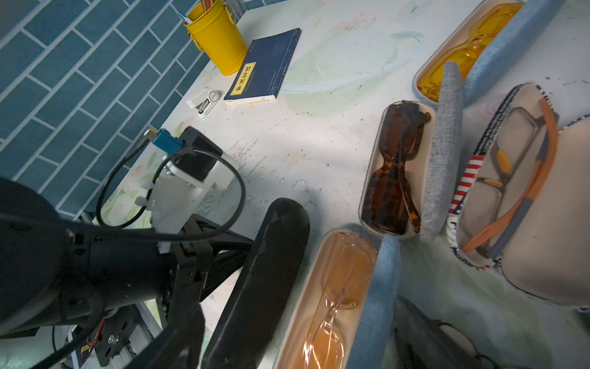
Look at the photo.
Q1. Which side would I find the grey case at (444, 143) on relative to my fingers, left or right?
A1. right

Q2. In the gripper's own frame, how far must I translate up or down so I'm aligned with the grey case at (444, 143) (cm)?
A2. up: 4.8

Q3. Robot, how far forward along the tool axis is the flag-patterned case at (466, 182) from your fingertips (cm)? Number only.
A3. 9.0

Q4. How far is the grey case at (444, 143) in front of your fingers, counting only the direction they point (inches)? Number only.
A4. 3.7

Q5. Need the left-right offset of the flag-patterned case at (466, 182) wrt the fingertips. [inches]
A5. right: 5.3

